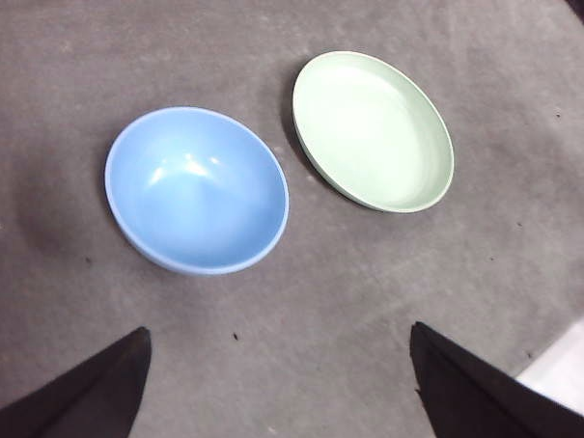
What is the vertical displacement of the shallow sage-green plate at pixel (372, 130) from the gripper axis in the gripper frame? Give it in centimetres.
up 0.5 cm
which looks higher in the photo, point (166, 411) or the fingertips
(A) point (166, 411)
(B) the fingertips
B
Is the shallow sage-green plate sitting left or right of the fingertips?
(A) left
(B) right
B
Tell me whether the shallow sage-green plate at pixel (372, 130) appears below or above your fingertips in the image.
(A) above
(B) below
A
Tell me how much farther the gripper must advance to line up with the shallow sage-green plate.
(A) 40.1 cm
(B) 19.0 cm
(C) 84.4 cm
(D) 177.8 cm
A
